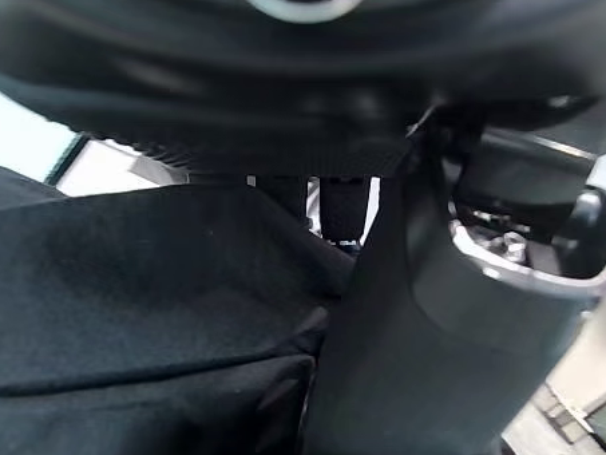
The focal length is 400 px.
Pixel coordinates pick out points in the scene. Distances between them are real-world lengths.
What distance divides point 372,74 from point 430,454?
0.06m

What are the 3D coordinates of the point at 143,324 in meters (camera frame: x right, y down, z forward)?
(-0.030, 0.018, 0.077)

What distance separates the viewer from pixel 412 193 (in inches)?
2.43

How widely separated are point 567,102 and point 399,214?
0.03 metres

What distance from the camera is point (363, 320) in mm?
68

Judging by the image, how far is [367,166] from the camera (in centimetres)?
7.9

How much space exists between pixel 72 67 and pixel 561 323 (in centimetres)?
7.3

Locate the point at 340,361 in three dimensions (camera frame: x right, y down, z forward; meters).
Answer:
(0.007, 0.024, 0.072)

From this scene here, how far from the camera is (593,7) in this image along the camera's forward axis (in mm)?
47

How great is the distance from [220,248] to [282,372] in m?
0.03

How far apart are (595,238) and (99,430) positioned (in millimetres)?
87

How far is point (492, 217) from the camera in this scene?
6.2 cm

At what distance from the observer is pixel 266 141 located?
69 millimetres

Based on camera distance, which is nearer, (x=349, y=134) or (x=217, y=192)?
(x=349, y=134)

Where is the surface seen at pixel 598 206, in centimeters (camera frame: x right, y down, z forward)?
(4.4, -0.3, 6.0)

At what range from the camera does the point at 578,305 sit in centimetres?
5.5

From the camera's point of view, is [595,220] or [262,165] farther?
[262,165]

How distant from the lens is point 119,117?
0.06 meters

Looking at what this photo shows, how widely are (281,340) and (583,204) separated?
58mm

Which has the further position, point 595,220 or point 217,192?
point 217,192

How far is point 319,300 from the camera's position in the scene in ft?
0.29
